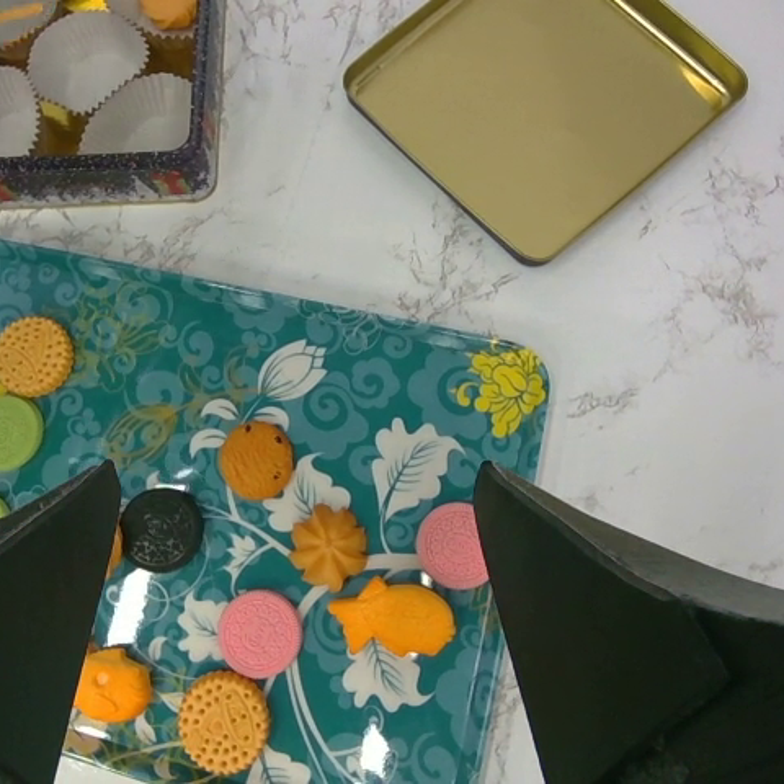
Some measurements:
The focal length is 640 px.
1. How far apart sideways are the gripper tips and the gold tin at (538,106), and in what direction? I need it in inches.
right 5.8
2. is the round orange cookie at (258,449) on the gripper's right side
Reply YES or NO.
NO
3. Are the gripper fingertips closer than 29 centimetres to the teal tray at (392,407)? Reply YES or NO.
YES
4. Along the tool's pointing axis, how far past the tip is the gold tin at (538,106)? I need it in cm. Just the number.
30.1
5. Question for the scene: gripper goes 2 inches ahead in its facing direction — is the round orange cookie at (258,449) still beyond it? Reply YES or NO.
YES
